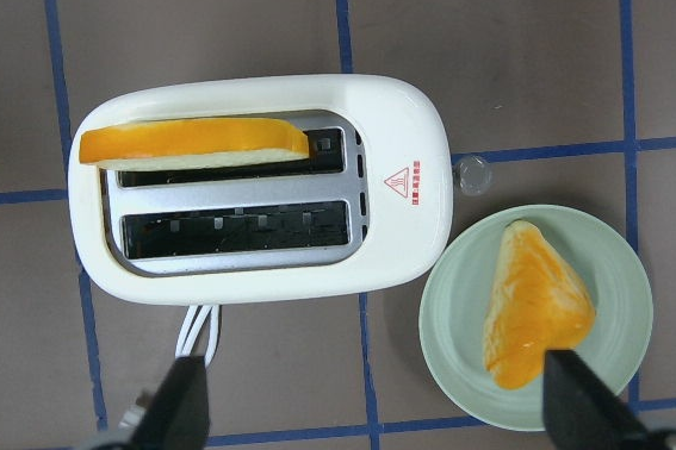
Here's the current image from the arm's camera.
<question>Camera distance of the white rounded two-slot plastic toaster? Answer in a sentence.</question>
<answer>The distance from the camera to the white rounded two-slot plastic toaster is 12.5 in.</answer>
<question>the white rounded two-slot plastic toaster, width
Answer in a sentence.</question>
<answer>The span of the white rounded two-slot plastic toaster from edge to edge is 5.0 in.</answer>
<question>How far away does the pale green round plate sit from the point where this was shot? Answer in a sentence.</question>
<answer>The pale green round plate has a depth from the camera of 19.1 in.</answer>
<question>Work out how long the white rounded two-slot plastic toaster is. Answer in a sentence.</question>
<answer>Measured end to end, the white rounded two-slot plastic toaster is approximately 8.6 in.</answer>
